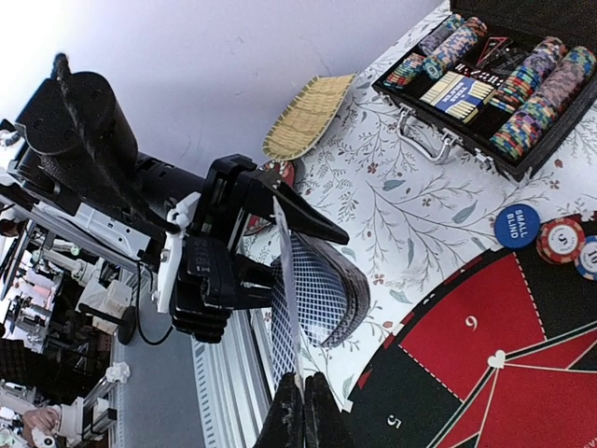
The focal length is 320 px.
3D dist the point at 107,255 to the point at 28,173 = 59.8 centimeters.
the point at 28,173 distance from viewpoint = 18.7 centimeters.
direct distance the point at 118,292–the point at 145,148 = 47.0 centimeters.
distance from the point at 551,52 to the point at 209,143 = 63.1 centimeters.
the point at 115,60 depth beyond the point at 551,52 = 23.1 centimeters.
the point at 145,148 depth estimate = 61.5 centimeters.
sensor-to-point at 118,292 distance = 82.3 centimeters.
